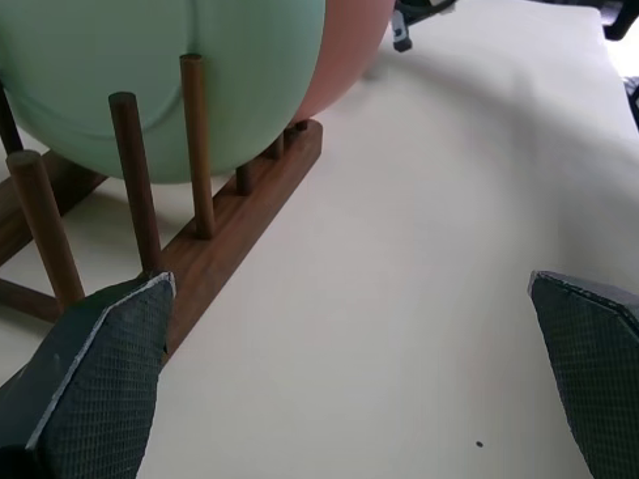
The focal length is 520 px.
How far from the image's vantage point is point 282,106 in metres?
0.204

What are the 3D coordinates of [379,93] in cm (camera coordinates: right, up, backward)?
(4.7, 11.5, -41.1)

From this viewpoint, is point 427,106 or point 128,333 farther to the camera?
point 427,106

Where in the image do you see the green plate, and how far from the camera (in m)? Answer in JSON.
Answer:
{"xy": [149, 33], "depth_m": 0.184}

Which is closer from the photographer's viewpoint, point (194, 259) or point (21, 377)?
point (21, 377)

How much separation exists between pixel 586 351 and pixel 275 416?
0.129 metres

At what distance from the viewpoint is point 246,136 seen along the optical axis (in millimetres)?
212

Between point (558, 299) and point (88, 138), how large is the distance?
0.211 meters

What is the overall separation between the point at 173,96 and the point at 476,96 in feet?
0.951

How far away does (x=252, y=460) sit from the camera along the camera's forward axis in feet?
0.567

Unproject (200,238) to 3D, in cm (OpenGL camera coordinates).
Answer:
(-5.4, 0.0, -23.1)

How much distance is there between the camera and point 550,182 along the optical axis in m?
0.326

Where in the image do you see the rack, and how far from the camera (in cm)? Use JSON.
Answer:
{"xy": [238, 215], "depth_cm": 25.2}

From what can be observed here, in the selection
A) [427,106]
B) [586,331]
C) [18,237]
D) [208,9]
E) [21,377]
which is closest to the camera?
[21,377]

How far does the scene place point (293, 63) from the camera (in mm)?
190

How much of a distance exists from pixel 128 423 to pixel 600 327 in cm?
7.3

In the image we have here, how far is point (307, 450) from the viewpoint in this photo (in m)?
0.177

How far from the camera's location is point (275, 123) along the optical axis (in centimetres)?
21.2

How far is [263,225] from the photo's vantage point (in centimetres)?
26.7
